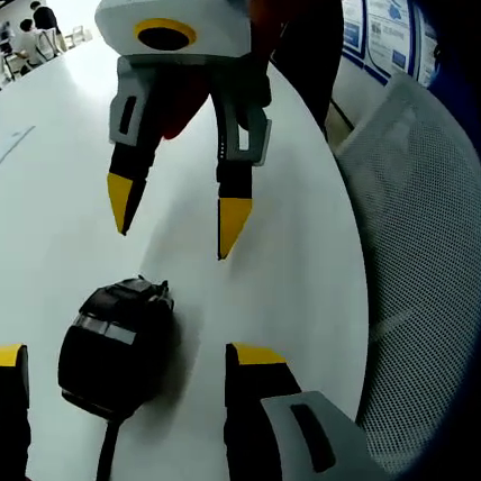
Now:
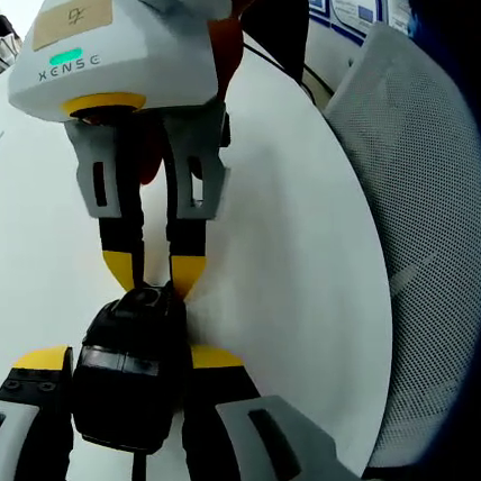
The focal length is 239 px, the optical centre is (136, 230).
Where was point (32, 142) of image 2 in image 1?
[61, 138]
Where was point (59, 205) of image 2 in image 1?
[78, 200]
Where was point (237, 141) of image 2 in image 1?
hidden
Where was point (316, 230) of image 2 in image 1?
[308, 257]
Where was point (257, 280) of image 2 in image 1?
[245, 293]
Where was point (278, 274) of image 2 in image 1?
[264, 291]
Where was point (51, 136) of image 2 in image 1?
[79, 136]
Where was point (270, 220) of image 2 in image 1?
[266, 242]
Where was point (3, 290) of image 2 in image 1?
[15, 268]
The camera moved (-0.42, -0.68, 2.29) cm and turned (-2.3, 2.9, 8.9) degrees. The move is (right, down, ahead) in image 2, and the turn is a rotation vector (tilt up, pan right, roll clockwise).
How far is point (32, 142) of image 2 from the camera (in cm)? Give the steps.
In image 1: (61, 138)
Lens distortion: too large to triangulate
Depth by eye ≈ 34.3 cm
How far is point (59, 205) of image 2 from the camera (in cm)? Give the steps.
In image 1: (78, 200)
Lens distortion: small
Corrected for the turn = (78, 200) rotated by (2.3, -2.9, -8.9) degrees = (60, 200)
Shift in y = 200 - 205 = -5 px, too small to triangulate
Depth by eye ≈ 24.8 cm
